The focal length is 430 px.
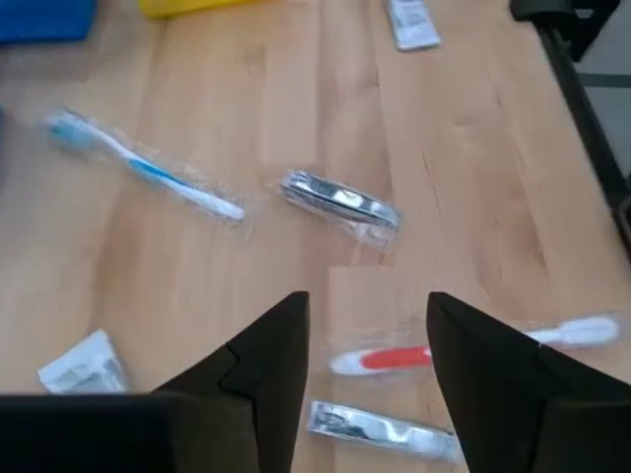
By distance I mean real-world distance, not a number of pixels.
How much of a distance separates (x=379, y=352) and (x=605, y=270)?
0.516ft

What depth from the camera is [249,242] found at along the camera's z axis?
27.2 centimetres

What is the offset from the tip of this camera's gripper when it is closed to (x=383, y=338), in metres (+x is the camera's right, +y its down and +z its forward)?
(0.024, 0.038, 0.133)

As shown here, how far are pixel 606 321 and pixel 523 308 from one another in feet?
0.14

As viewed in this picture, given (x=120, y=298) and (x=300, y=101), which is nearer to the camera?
(x=120, y=298)

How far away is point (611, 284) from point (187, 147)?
0.975 ft

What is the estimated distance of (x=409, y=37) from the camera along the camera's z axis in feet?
1.19

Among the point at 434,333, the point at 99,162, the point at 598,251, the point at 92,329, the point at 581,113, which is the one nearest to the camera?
the point at 434,333

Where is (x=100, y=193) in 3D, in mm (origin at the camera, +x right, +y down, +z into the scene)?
(-144, -29, 289)

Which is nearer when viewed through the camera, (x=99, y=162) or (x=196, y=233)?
(x=196, y=233)

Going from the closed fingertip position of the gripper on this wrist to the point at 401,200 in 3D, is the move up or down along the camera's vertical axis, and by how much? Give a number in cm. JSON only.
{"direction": "up", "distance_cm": 4.5}

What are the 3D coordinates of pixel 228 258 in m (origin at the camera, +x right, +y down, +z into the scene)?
(-0.054, 0.014, 0.267)

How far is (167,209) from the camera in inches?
11.17

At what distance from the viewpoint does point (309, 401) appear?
226 mm

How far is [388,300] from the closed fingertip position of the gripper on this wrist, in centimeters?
14.8

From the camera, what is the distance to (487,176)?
0.973ft

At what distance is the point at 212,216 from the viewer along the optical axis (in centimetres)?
28.1

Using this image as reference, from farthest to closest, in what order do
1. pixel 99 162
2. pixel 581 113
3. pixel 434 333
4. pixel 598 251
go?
pixel 581 113
pixel 99 162
pixel 598 251
pixel 434 333

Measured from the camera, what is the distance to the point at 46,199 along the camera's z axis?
0.29 meters

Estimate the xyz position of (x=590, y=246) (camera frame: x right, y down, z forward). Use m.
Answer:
(0.181, 0.006, 0.270)

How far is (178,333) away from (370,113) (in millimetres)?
208

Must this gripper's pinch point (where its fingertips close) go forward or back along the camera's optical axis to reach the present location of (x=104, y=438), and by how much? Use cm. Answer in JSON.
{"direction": "back", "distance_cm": 7.3}

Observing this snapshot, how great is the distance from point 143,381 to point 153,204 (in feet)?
0.38

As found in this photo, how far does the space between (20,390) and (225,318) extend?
112 mm

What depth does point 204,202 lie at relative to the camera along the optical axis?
28.3 centimetres

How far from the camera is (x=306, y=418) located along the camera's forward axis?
0.22 metres

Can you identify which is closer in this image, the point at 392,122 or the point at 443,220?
the point at 443,220
